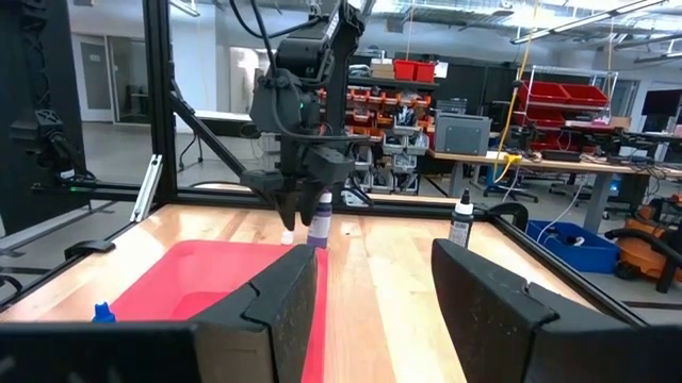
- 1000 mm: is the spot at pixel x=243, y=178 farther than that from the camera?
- No
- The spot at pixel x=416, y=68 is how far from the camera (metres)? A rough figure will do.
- 2.15 m
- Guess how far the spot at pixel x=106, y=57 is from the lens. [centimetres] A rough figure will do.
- 383 cm
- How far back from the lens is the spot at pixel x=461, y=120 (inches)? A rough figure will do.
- 80 in
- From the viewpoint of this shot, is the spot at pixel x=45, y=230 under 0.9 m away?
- No
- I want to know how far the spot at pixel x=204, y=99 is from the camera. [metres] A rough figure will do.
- 4.46 m
